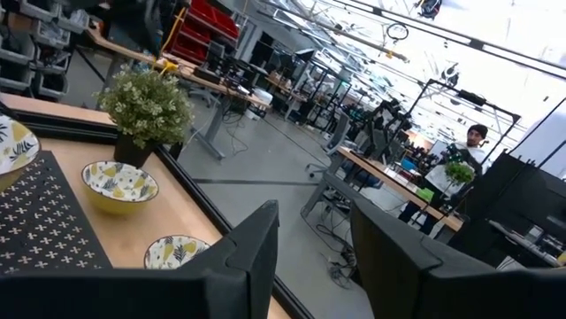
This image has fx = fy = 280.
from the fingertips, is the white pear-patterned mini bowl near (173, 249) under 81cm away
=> yes
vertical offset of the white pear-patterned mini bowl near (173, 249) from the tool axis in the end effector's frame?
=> 21.7cm down
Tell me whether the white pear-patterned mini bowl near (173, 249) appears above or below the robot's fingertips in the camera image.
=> below
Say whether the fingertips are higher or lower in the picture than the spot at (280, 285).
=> higher
